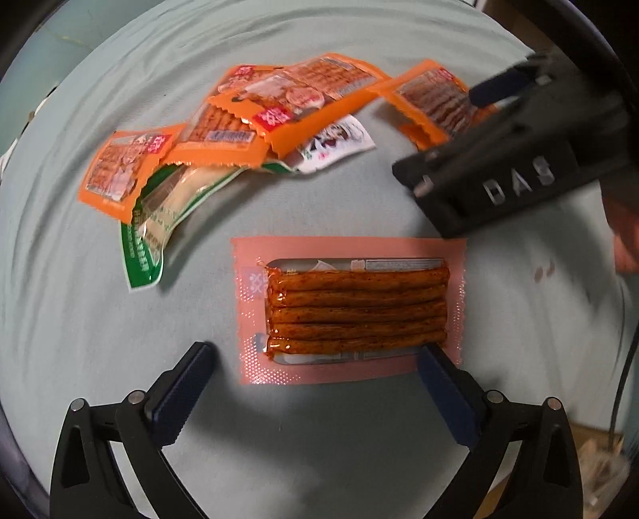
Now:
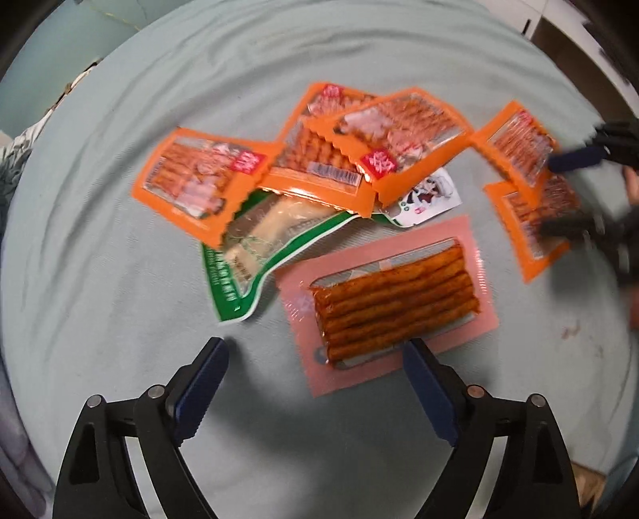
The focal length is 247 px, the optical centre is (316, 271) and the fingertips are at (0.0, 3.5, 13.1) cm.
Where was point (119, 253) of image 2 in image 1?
[68, 254]
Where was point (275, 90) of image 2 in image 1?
[195, 81]
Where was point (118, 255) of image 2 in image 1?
[68, 256]
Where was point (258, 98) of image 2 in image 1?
[179, 90]
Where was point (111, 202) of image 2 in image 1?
[62, 211]
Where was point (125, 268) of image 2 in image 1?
[73, 265]
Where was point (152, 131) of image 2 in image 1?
[94, 138]
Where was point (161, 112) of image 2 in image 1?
[101, 120]
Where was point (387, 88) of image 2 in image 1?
[300, 58]
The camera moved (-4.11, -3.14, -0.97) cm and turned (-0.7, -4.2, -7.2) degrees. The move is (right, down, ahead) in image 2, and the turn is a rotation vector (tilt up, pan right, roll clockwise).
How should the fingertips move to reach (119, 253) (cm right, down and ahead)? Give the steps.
Same point in image 1: (68, 254)
Lens distortion: too large to triangulate
Depth ≈ 14.9 cm
Right of the camera ≈ -15.7 cm
Down from the camera ≈ -1.4 cm
Offset = (right, down, depth) - fingertips = (-15.7, -1.4, 14.9) - (0.0, 3.5, 13.1) = (-15.7, -4.9, 1.8) cm
Between the fingers? no
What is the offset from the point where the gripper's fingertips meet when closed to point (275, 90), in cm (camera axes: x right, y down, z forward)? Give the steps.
Same point in image 1: (195, 81)
Lens distortion: too large to triangulate
Depth ≈ 16.6 cm
Right of the camera ≈ -3.5 cm
Down from the camera ≈ -15.4 cm
Offset = (right, down, depth) - fingertips = (-3.5, -15.4, 16.6) - (0.0, 3.5, 13.1) = (-3.5, -18.9, 3.5) cm
Between the fingers? no
